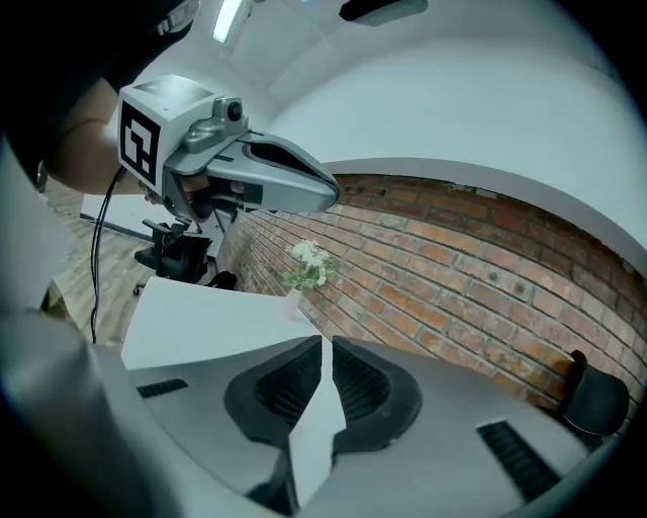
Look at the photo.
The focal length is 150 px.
The depth of point (197,355) is 24.6 cm.
When point (197,323) and point (310,325) are compared by distance to the camera, the closer is point (197,323).
Between point (335,170) and point (294,297), the one closer to the camera is point (294,297).
Weighing point (383,153) against point (447,301) for camera distance, the nearer is point (447,301).
Taking depth into account, point (383,153) and point (310,325) are 71.2 cm apart.
